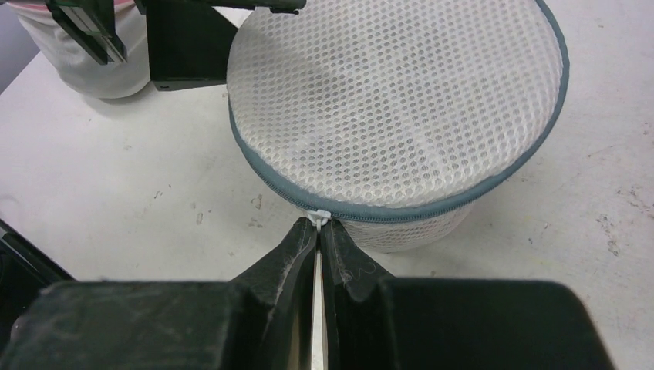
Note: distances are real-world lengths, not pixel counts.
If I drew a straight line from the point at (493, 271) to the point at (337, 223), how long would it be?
~0.166 meters

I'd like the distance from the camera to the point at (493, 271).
~0.241 meters

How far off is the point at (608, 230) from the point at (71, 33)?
~0.336 meters

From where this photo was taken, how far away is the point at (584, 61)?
~0.289 meters

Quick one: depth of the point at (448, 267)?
~0.250 meters

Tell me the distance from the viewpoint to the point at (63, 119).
~0.430 meters

